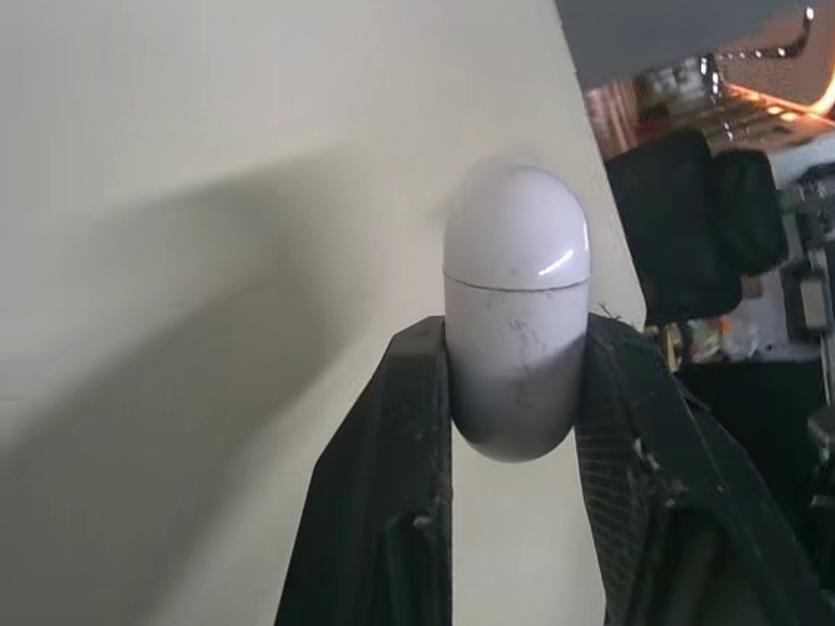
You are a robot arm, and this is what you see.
* **the slightly lid at x=516, y=225 width (real):** 2.0 centimeters
